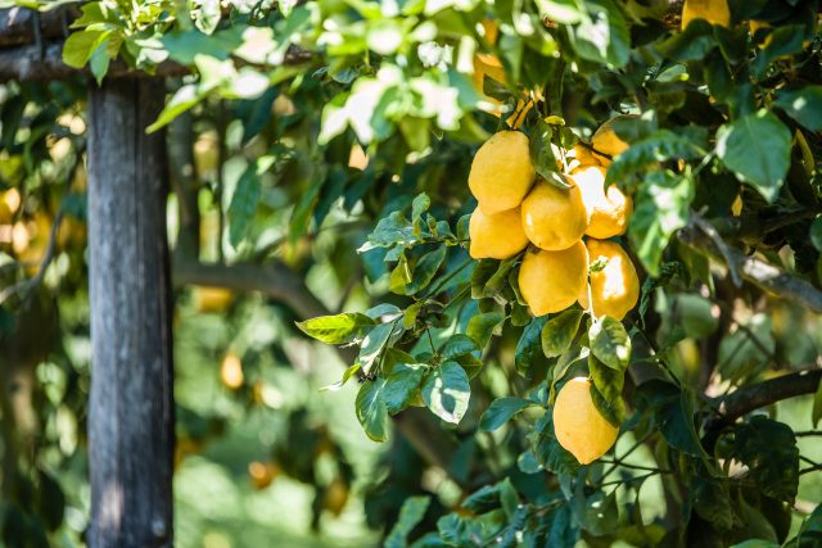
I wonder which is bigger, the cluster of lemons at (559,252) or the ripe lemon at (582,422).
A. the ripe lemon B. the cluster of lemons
B.
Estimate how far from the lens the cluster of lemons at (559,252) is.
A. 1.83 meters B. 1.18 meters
A.
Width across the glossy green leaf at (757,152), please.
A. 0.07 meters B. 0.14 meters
A.
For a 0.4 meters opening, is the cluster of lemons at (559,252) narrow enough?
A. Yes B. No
A.
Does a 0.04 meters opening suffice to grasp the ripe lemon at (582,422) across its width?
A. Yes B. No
B.
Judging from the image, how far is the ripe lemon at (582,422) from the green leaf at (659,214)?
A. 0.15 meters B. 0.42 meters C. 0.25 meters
B.
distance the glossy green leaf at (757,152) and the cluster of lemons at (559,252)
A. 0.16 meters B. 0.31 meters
B.
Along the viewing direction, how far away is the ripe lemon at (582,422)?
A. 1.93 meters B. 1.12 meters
A.
